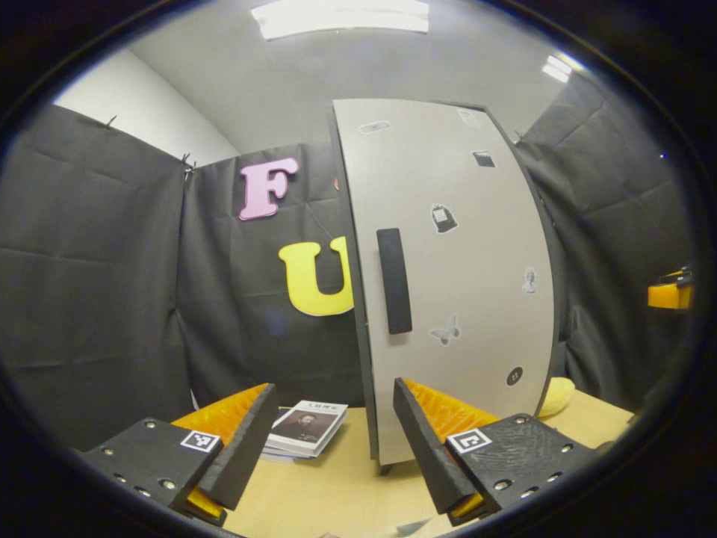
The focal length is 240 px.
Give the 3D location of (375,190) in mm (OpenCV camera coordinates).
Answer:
(32, -155, 399)

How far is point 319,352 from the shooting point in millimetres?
894

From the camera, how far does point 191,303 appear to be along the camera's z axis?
86.4 centimetres

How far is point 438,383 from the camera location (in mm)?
350

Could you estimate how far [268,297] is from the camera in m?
0.922

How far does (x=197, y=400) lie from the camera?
79.3cm

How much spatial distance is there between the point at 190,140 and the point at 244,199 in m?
1.384

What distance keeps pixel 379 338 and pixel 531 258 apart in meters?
0.410

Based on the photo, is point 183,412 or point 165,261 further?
point 165,261

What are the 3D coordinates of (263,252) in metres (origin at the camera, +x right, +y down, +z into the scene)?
(-0.409, -0.083, 0.966)

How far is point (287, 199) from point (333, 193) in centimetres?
22.0

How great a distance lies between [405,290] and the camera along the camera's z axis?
363mm

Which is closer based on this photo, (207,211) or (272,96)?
(207,211)

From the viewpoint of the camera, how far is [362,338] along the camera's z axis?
1.218ft

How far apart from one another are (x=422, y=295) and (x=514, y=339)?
8.69 inches

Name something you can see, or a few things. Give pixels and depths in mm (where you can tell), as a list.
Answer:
- black handle [394, 281]: 363 mm
- desk [323, 493]
- cabinet door [449, 276]

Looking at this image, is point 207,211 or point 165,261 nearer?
point 165,261

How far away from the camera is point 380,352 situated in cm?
36.0
